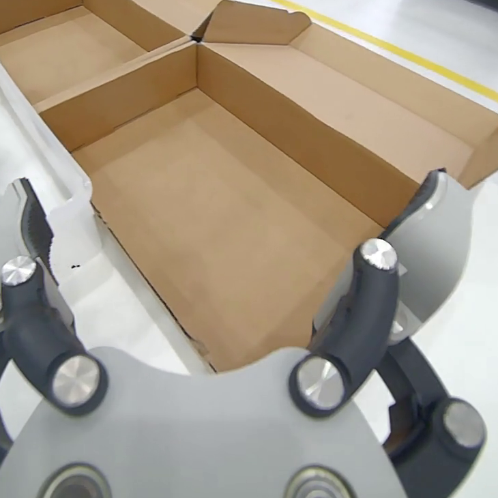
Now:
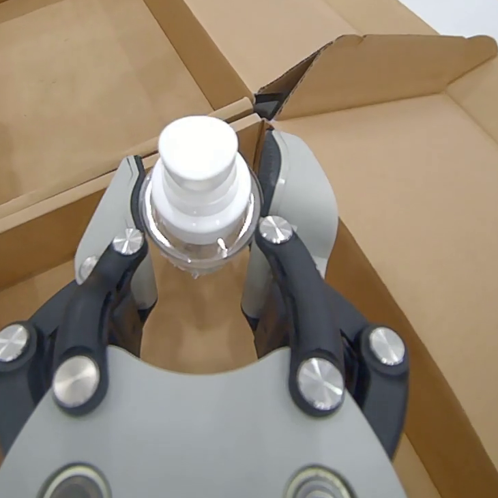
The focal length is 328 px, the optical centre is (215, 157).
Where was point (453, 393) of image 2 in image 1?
[298, 104]
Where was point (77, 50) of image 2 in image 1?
[71, 50]
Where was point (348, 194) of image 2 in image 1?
[242, 61]
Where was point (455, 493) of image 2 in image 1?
[325, 167]
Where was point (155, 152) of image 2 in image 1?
[148, 59]
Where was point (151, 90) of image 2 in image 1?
[126, 61]
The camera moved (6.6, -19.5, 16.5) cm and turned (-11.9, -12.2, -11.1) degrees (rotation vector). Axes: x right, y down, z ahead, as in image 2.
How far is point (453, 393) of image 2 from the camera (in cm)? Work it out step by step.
Same point in image 1: (298, 104)
Lens distortion: too large to triangulate
Estimated depth ≈ 12.8 cm
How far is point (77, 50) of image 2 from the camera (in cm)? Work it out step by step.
Same point in image 1: (71, 50)
Lens distortion: small
Corrected for the turn = (71, 50) rotated by (11.9, 12.2, 11.1) degrees = (168, -43)
Shift in y = -43 - 50 = -93 px
Pixels from centre = -43 - 157 = -200 px
Depth = (focal length × move down - pixels from centre × move ahead) / shift = (328 × (-19.5) - (-200) × 16.5) / (-93) = (-6396 - (-3300)) / (-93) = -3096 / (-93) = 33.3 cm
